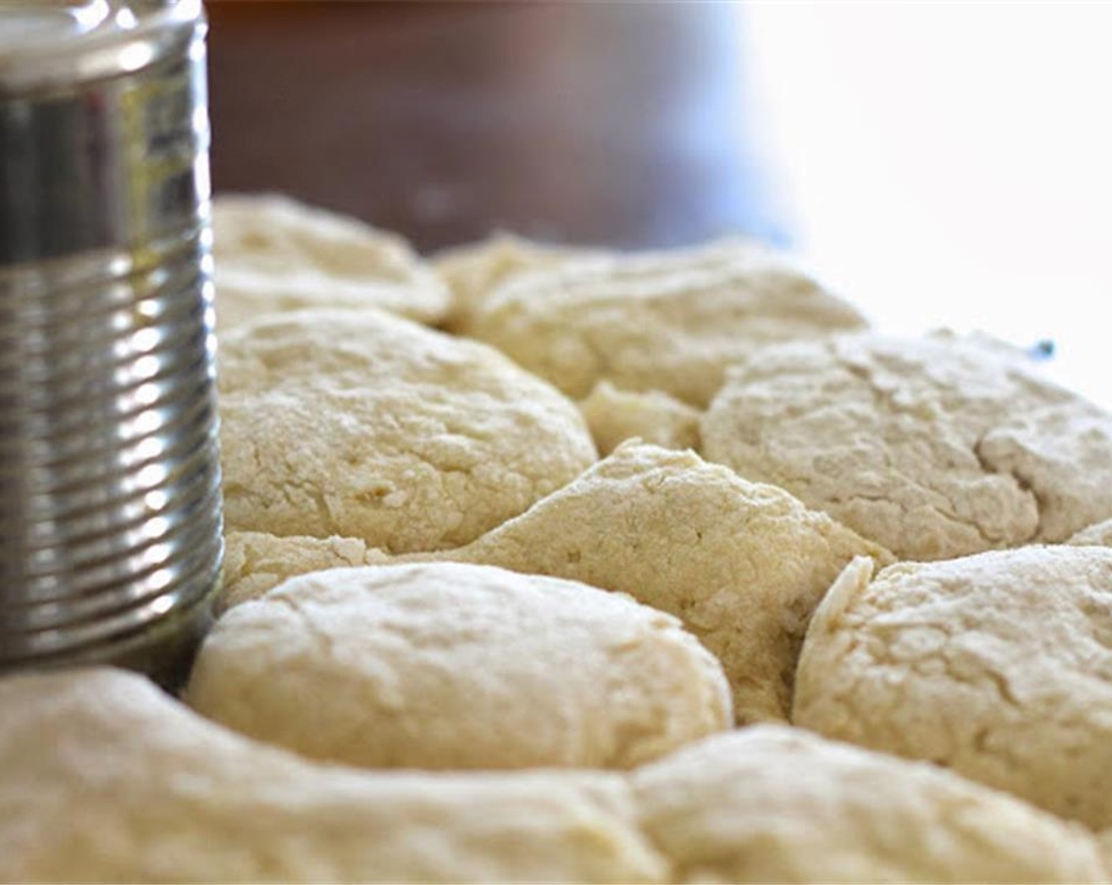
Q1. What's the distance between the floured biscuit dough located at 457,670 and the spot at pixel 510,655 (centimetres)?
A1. 0.8 centimeters

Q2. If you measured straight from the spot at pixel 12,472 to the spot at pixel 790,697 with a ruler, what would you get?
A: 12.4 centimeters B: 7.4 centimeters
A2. A: 12.4 centimeters

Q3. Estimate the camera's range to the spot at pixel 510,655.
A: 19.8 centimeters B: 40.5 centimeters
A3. B: 40.5 centimeters

